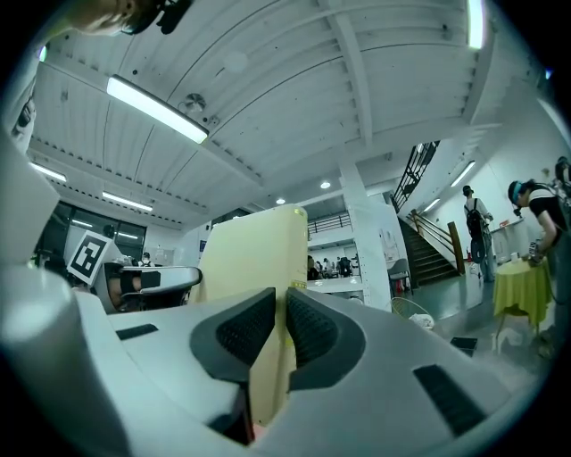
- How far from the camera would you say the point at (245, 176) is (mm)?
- 2130 mm.
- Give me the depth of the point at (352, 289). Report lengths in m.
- 0.956 m.
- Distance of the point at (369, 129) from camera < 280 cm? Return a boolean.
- True
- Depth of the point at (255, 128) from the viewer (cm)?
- 152.9 cm.
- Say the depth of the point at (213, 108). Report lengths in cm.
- 114.6 cm.
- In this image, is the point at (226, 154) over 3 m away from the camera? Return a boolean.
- False
